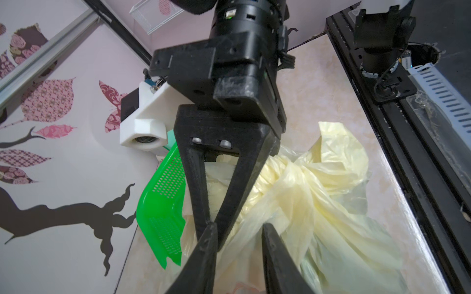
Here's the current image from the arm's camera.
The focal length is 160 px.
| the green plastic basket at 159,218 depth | 17.7 in |
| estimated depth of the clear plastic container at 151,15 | 24.2 in |
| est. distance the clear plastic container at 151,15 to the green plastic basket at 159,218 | 26.4 in |
